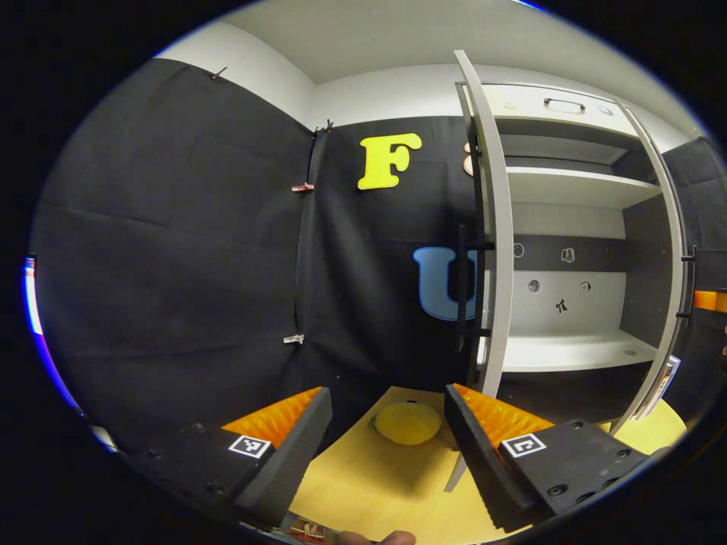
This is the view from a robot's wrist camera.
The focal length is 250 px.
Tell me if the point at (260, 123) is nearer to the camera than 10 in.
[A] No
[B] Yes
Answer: A
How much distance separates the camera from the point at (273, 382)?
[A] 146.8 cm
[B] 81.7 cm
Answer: B
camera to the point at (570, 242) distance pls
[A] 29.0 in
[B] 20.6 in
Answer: B
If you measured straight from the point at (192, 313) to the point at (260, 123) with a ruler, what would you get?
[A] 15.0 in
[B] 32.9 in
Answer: B
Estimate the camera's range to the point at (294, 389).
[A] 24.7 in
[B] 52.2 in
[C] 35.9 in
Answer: C
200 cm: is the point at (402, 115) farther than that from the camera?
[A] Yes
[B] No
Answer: B
